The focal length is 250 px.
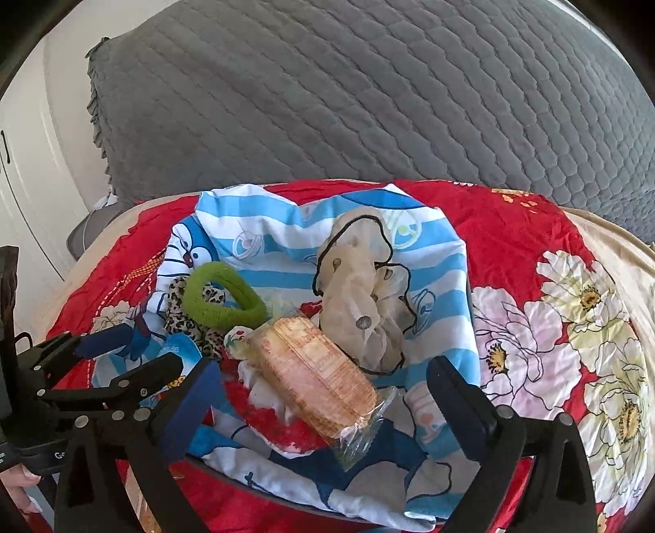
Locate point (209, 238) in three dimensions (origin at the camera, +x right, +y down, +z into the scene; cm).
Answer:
(-12.5, -5.0, 24.8)

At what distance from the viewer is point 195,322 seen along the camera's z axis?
187 millimetres

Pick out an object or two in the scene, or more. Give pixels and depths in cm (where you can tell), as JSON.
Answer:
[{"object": "wrapped cracker pack", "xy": [315, 381], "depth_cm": 12.5}, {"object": "white cupboard", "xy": [24, 184]}, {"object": "cream scrunchie", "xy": [360, 295], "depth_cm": 14.4}]

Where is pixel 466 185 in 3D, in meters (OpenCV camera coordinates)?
(0.231, -0.162, 0.342)

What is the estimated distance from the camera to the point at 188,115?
14.97 inches

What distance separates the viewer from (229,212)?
0.236 m

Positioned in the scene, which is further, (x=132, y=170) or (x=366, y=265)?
(x=132, y=170)

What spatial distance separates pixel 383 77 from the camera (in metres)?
0.312

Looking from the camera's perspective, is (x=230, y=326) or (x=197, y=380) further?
(x=230, y=326)

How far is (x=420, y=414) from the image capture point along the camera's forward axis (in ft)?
0.388

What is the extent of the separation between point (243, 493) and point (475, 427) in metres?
0.128

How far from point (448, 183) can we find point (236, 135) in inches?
16.02

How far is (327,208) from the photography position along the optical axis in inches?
8.48

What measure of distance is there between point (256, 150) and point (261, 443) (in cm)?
49.1

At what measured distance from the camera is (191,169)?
469 mm

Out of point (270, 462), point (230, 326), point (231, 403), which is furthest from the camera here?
point (230, 326)

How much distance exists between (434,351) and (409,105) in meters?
0.412

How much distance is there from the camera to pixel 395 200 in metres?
0.188
